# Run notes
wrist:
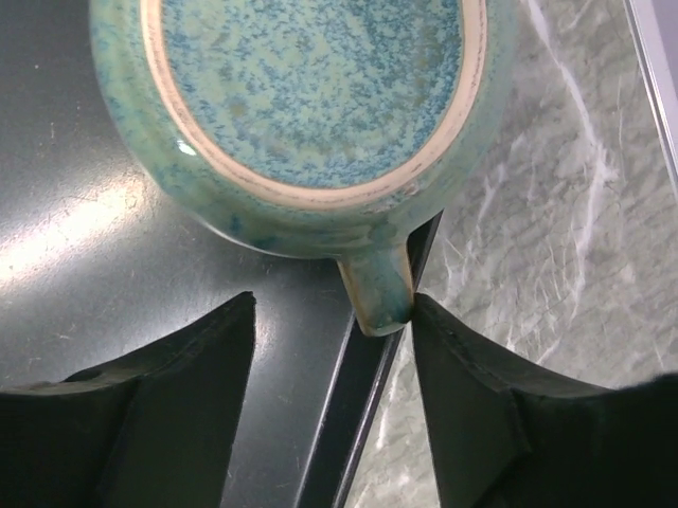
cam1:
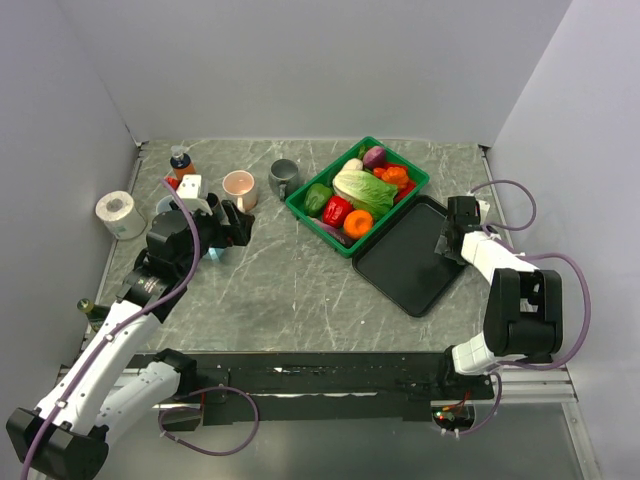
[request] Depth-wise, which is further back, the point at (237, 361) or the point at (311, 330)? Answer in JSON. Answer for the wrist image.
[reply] {"estimate": "point at (311, 330)"}
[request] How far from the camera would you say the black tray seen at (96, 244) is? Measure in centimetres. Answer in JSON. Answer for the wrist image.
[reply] {"estimate_cm": 16.9}
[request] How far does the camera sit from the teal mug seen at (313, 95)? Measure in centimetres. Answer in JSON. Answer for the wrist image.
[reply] {"estimate_cm": 8.7}
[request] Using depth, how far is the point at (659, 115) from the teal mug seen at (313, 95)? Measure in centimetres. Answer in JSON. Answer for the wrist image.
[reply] {"estimate_cm": 19.1}
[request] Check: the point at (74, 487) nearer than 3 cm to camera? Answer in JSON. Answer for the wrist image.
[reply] {"estimate": false}
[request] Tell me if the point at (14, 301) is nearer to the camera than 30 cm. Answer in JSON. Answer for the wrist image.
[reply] {"estimate": true}
